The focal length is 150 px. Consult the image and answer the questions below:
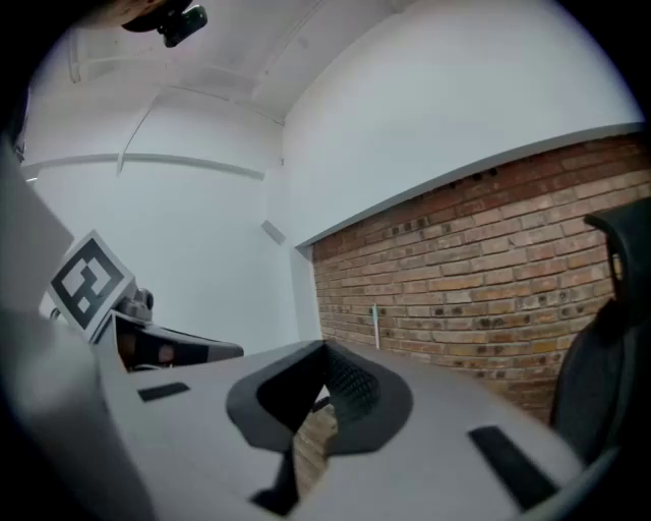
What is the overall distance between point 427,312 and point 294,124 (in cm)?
193.3

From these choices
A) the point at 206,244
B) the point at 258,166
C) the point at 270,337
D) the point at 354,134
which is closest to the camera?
the point at 354,134

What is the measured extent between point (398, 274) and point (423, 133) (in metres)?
0.639

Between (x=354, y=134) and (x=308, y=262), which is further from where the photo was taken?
(x=308, y=262)

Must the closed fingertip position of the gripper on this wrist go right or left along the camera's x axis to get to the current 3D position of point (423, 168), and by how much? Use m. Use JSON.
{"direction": "right", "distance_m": 0.379}

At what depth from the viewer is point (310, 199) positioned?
1.019 meters

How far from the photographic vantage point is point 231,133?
1.080 metres

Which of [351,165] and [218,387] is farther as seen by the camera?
[351,165]

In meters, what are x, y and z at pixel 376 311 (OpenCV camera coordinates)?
(0.281, 0.279, 0.806)

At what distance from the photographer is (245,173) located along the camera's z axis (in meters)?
1.149

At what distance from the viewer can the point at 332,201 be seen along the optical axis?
0.861m

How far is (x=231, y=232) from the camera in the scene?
3.316 ft

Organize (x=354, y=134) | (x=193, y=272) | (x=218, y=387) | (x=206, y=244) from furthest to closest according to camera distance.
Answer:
(x=206, y=244), (x=193, y=272), (x=354, y=134), (x=218, y=387)

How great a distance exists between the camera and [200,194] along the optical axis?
35.85 inches

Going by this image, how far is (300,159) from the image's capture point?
3.712ft

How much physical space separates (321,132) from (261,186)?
667mm

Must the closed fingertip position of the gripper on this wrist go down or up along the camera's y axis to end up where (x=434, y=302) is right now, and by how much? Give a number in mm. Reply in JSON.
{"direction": "down", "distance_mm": 129}

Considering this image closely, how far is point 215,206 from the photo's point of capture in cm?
96.5

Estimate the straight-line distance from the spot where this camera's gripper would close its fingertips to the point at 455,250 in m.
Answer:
0.690

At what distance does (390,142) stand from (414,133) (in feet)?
0.388

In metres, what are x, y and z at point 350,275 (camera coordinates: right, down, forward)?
(0.154, 0.087, 0.960)

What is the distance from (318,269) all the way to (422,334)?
82.8 cm

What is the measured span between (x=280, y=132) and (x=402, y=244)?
5.880ft

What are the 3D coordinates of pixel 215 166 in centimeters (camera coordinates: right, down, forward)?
(-93.3, -80.2, 100.6)

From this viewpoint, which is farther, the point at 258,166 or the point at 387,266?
the point at 258,166

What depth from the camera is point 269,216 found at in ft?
3.669

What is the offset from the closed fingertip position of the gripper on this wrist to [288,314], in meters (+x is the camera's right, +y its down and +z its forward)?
(-0.283, 0.359, 1.023)
